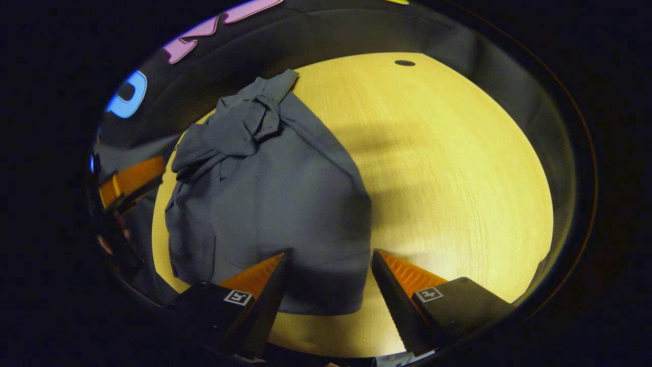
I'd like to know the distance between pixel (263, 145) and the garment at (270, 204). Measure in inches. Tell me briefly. Roughly 4.5 inches.
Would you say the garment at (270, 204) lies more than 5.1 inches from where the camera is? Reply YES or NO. YES
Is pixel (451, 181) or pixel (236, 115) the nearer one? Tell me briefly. pixel (451, 181)
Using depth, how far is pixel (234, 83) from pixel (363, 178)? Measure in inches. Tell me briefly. Straight line: 22.5 inches.
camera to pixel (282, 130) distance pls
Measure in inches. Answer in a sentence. The camera is 9.2 inches from pixel (282, 130).
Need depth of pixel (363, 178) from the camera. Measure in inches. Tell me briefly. Looks like 6.7 inches.
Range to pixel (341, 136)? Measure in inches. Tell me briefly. 8.0 inches or so.
